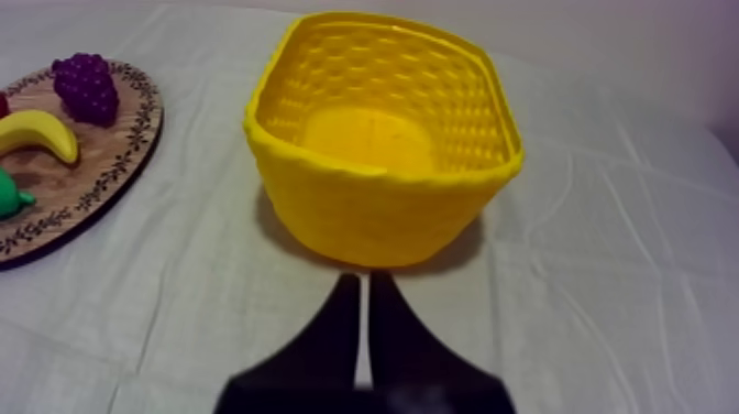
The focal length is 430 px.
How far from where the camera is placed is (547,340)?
0.296 metres

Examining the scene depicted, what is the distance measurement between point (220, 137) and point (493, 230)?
263mm

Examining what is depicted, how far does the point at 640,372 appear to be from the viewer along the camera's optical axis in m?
0.285

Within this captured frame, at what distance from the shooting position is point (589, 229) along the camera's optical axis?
387 mm

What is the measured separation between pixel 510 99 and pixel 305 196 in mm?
369

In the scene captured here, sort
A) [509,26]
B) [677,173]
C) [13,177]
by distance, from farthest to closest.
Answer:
1. [509,26]
2. [677,173]
3. [13,177]

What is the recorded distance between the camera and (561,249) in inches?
14.20

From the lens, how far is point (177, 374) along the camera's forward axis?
230 millimetres

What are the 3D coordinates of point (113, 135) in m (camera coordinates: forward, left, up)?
(0.348, 0.257, 0.070)

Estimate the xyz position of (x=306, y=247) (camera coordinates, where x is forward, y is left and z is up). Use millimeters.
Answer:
(314, 56, -29)

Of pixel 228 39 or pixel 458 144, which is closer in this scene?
pixel 458 144

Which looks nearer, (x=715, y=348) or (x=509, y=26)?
(x=715, y=348)

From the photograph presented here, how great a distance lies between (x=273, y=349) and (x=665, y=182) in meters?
0.515

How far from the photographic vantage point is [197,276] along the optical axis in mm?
280

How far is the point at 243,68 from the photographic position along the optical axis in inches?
18.19

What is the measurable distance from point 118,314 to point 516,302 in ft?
0.960

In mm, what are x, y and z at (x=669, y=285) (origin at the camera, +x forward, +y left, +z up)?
(355, -290, -78)

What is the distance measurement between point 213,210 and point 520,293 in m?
0.251

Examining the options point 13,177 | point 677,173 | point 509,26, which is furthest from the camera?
point 509,26

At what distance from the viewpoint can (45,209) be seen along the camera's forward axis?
28.1cm

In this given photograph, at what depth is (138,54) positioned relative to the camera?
458 millimetres

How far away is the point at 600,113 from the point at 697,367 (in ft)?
1.271

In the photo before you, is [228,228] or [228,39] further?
[228,39]
